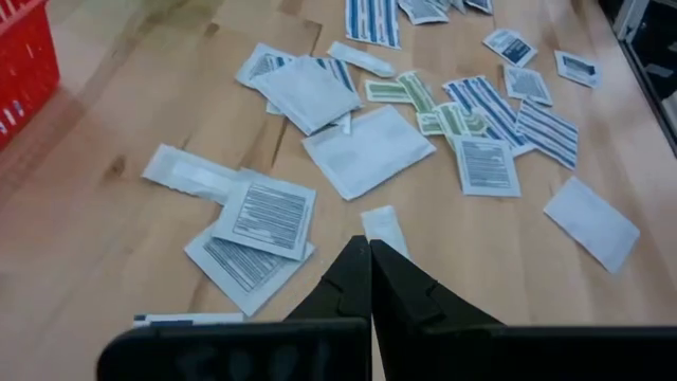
how much left or right till im lined up with the text-printed packet near [250, 273] -> left: 5.8 cm
Could you estimate how far the narrow white packet near [342, 52] is from the fingertips of the gripper? -> 23.3 cm
By how much should the gripper move forward to bring its tips level with the text-printed packet near [250, 273]? -> 5.8 cm
How far must I translate sideways so my jaws align with the red bin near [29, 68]? -> left: 18.0 cm
